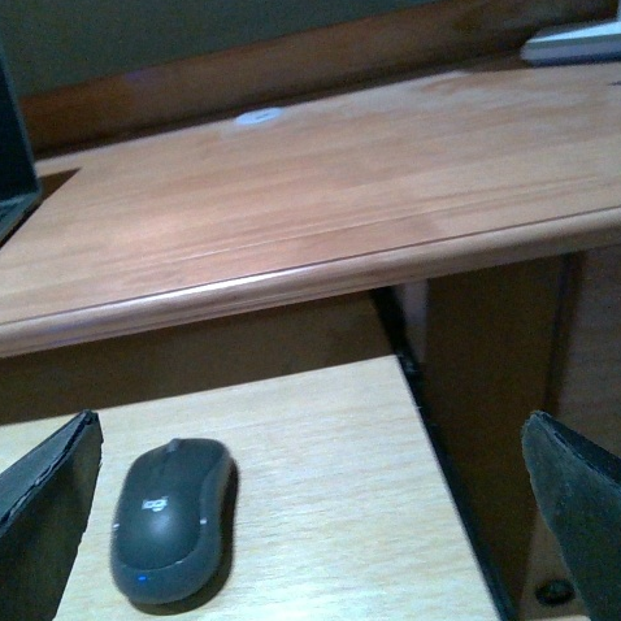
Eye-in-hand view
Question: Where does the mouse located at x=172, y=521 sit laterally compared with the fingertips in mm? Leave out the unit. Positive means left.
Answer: 50

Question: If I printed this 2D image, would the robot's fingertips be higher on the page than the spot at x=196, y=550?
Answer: yes

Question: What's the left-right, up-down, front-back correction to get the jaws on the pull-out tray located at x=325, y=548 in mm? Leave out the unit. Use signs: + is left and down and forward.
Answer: [-20, 146, 79]

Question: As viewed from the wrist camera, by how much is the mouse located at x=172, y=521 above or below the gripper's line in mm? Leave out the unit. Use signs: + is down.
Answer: 128

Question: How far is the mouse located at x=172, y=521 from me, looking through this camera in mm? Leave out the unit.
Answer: 233

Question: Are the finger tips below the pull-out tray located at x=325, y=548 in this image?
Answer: no

